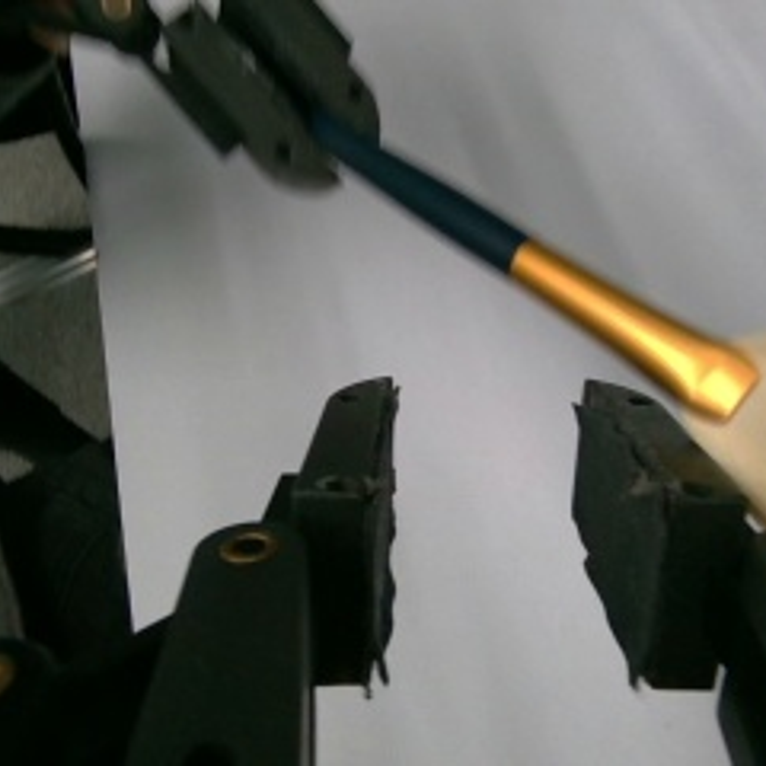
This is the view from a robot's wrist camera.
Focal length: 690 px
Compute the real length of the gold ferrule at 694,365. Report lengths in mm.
about 33 millimeters
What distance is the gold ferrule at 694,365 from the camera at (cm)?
about 7.9 centimeters
